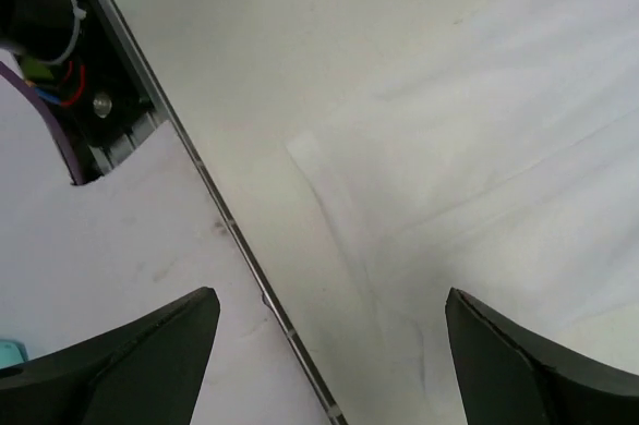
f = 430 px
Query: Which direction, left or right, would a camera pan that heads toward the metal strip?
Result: left
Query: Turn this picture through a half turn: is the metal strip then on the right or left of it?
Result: right
